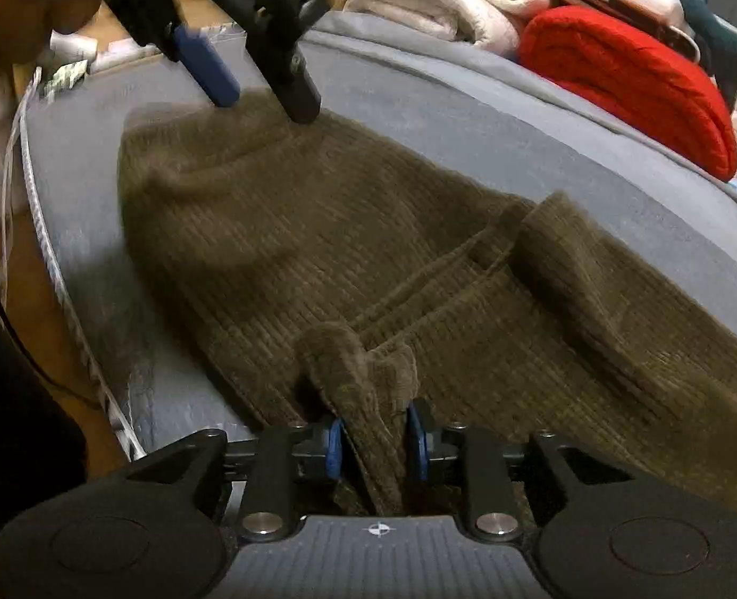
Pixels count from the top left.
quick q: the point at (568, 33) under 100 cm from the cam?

Yep

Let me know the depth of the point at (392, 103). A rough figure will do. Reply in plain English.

54 cm or so.

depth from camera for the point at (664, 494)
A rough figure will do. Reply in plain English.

5 cm from the camera.

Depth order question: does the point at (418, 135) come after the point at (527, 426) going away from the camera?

Yep

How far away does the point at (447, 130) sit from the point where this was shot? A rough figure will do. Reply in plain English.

That's 48 cm.

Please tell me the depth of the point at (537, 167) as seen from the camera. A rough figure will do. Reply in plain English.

44 cm.

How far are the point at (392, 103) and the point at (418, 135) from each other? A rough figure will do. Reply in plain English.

It comes to 12 cm.

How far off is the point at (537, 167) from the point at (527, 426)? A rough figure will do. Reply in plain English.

About 39 cm apart.

